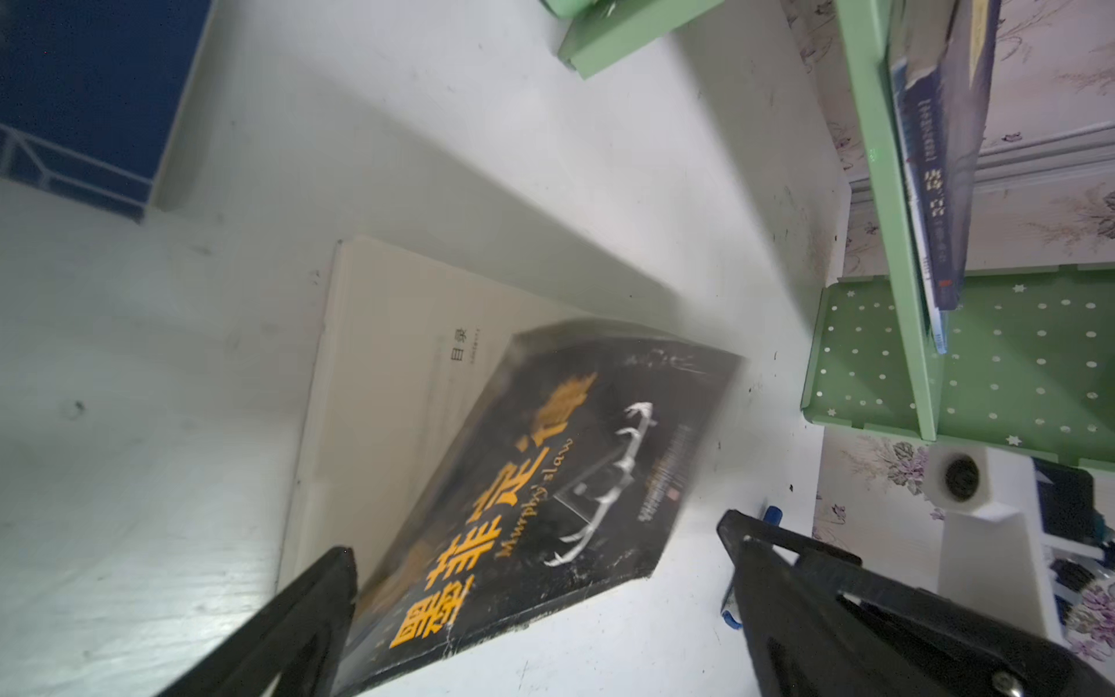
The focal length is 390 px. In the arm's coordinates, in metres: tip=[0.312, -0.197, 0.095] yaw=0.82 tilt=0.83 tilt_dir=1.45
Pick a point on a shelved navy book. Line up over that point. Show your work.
Shelved navy book: pixel (942, 32)
Where the gripper would land: (403, 476)
Offset right in the picture ≈ 0.130 m
Offset up in the picture ≈ 0.150 m
Picture right, in the arm's axes = (cos(yaw), sin(yaw)) = (cos(0.82), sin(0.82)) = (0.682, 0.731)
Picture up, in the arm's axes = (-sin(yaw), cos(yaw)) = (-0.731, 0.682)
Move = offset right × picture right + offset up × picture up = 0.130 × (0.682, 0.731) + 0.150 × (-0.731, 0.682) = (-0.021, 0.197) m
Target = tip + move = (0.312, -0.197) + (-0.021, 0.197) = (0.291, 0.000) m
Length of the move = √((-0.021)² + 0.197²) = 0.198 m
Already lined up (within 0.02 m)? 0.198 ≥ 0.02, so no
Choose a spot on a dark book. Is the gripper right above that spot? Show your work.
Dark book: pixel (543, 514)
Where the gripper would land: (403, 476)
Offset right in the picture ≈ 0.054 m
Offset up in the picture ≈ -0.022 m
Picture right, in the arm's axes = (cos(yaw), sin(yaw)) = (cos(0.82), sin(0.82)) = (0.682, 0.731)
Picture up, in the arm's axes = (-sin(yaw), cos(yaw)) = (-0.731, 0.682)
Move = offset right × picture right + offset up × picture up = 0.054 × (0.682, 0.731) + (-0.022) × (-0.731, 0.682) = (0.053, 0.024) m
Target = tip + move = (0.312, -0.197) + (0.053, 0.024) = (0.365, -0.173) m
Length of the move = √(0.053² + 0.024²) = 0.058 m
Lined up (within 0.02 m)? 0.058 ≥ 0.02, so no
